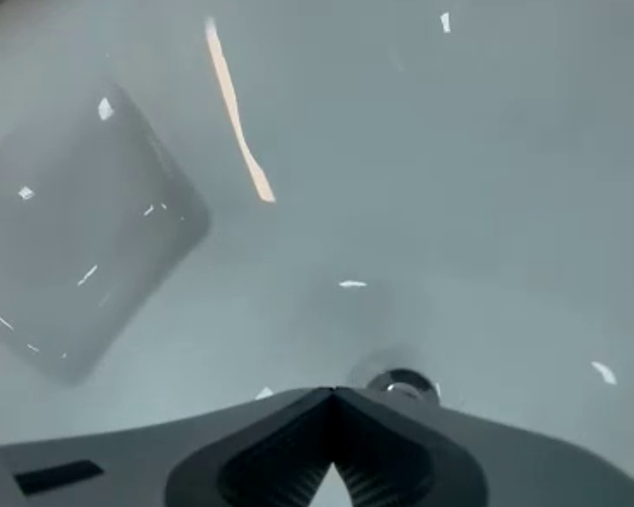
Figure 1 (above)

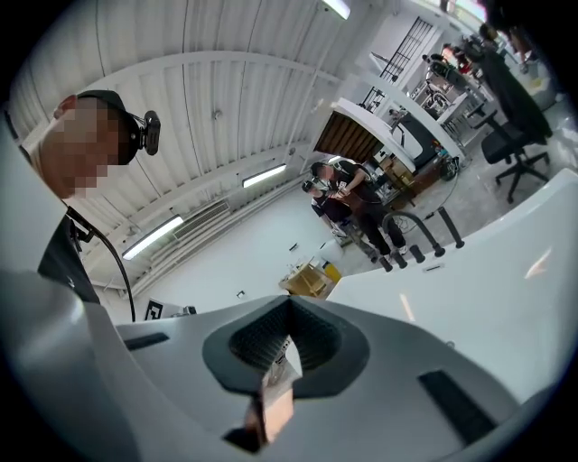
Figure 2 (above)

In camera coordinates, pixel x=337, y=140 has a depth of 330.4cm.
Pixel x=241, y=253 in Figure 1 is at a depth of 44.7cm.
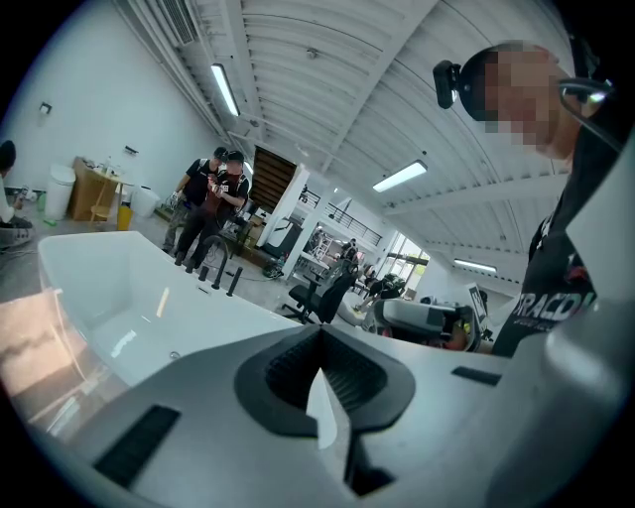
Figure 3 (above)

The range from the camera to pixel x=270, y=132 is 268.4cm.
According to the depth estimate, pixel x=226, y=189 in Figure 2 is 253.5cm from the camera.
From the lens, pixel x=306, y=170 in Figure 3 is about 330.9cm away.
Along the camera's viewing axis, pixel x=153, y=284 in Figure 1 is 46.5cm out.
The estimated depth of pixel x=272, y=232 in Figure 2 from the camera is 342.5cm.
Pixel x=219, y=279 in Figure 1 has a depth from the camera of 45.0cm.
